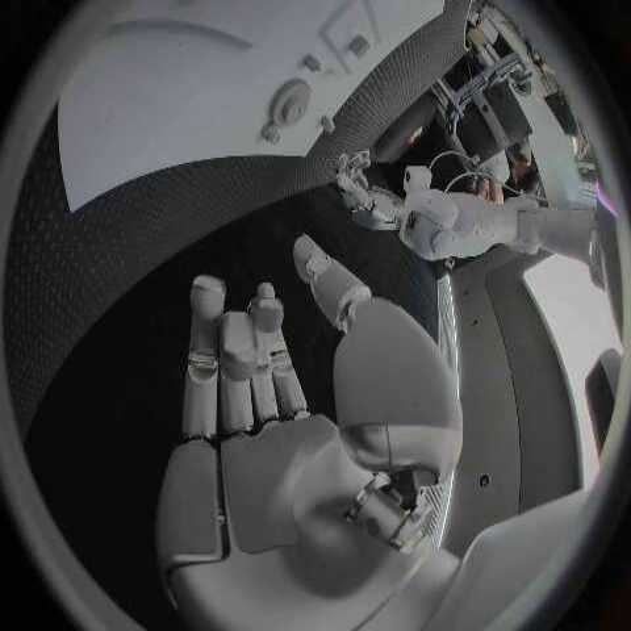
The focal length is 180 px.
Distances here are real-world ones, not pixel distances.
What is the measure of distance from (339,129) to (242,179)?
26.1 cm

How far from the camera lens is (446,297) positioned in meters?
2.388

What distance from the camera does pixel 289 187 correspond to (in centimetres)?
41.5

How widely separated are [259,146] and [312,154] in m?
0.190

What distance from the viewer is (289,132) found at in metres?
0.227

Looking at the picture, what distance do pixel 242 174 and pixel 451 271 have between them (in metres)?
3.370

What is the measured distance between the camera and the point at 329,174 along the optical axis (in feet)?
1.793

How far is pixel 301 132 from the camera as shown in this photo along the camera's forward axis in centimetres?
24.7

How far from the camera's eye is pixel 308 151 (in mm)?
328

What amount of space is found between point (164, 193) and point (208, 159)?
0.198 ft

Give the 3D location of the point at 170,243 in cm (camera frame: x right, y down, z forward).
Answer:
(-21.3, -8.6, 21.0)

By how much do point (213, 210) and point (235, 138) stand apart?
11.5cm

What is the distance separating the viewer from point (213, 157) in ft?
0.533

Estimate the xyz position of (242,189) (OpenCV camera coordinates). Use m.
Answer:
(-0.121, -0.177, 0.271)

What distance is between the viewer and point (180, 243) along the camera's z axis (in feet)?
0.766

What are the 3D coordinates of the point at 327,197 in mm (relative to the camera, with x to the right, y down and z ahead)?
(126, -688, 1192)

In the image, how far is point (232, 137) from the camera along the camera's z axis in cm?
15.8
